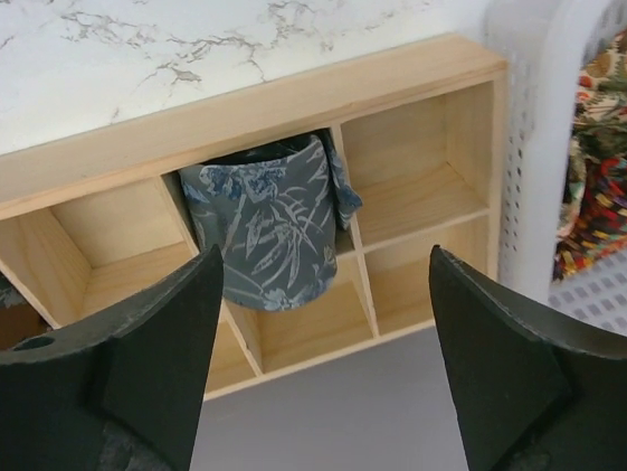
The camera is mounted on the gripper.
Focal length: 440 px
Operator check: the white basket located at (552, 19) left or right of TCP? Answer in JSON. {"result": "right"}
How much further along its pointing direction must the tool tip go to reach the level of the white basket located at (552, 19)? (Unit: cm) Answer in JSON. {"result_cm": 4.4}
